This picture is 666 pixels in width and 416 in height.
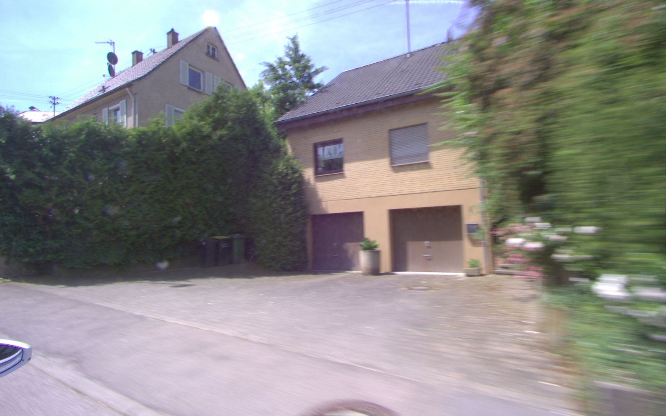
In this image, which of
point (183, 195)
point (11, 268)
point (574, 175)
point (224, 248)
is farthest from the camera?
point (224, 248)

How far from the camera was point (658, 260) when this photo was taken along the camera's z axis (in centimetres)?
209

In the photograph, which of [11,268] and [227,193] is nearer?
[11,268]

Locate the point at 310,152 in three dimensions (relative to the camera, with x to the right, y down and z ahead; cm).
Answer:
(-93, -238, 1359)

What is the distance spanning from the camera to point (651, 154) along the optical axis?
2.49 metres

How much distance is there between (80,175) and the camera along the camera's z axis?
912 cm

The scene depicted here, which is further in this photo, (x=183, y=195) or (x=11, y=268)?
(x=183, y=195)

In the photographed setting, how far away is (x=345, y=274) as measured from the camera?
12.2 metres

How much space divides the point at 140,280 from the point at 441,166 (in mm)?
9253

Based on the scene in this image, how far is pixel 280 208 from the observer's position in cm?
1245

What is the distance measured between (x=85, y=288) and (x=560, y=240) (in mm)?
8406

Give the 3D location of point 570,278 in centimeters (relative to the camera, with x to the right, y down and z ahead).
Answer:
(280, 73, 403)

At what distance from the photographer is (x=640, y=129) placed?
256cm

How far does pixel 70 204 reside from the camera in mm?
9105

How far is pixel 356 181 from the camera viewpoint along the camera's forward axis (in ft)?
41.3

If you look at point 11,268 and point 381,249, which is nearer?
point 11,268

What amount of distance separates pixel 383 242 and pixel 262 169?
547 cm

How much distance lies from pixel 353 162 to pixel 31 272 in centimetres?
980

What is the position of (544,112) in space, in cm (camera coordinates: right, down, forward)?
(217, -101, 350)

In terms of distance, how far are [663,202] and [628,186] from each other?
27 cm

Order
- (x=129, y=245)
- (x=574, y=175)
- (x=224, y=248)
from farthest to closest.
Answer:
(x=224, y=248)
(x=129, y=245)
(x=574, y=175)

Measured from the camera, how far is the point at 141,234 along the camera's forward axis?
10532 mm

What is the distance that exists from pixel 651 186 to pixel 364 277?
8650 millimetres
